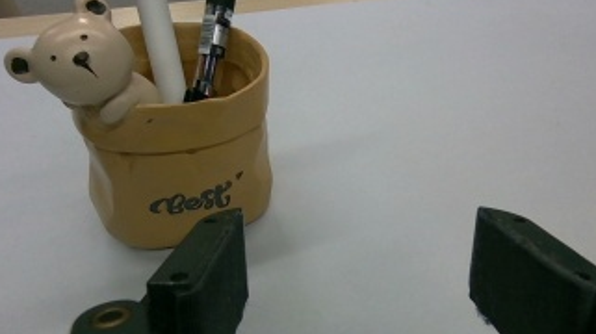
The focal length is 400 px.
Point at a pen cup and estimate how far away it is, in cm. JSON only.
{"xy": [181, 167], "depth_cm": 15.3}
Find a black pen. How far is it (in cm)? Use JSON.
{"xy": [221, 8], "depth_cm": 16.5}
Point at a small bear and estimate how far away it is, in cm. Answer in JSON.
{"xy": [78, 58], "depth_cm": 11.4}
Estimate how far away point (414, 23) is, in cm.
39.4
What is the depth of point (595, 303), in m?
0.068
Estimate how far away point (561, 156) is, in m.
0.264
